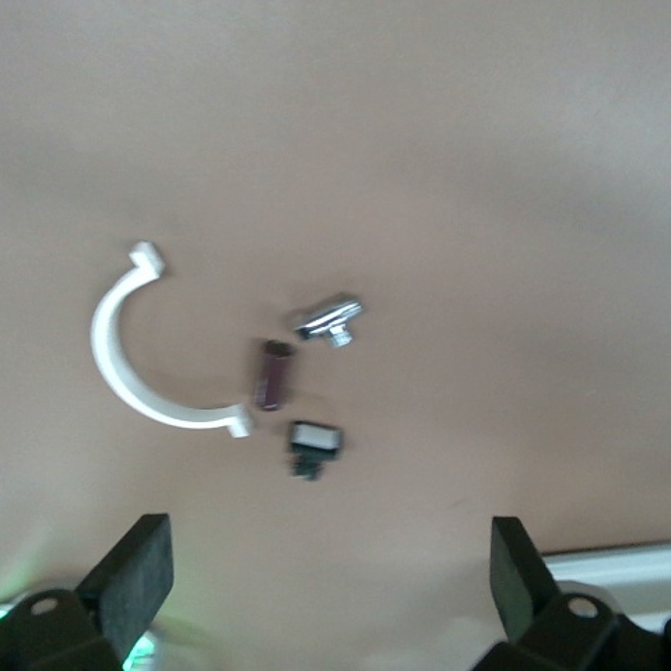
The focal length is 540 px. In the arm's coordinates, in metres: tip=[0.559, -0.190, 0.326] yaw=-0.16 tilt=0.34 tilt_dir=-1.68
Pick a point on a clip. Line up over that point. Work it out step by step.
Clip: at (109, 345)
Spot straight below the gripper: (344, 255)
Error right in the picture: about -0.216 m
Error up in the picture: about -0.075 m
Picture right, in the arm's axes = (cos(yaw), sin(yaw)) = (cos(-0.16), sin(-0.16)) = (0.987, -0.159)
Picture up, in the arm's axes = (-sin(yaw), cos(yaw)) = (0.159, 0.987)
Move = error right * picture right + error up * picture up = -0.216 * (0.987, -0.159) + (-0.075) * (0.159, 0.987) = (-0.225, -0.040) m
Goal = tip + move = (0.559, -0.190) + (-0.225, -0.040) = (0.334, -0.230) m
Distance to move = sqrt((-0.225)^2 + (-0.040)^2) = 0.229 m
Lined up to begin with (within 0.02 m)? 0.229 >= 0.02, so no
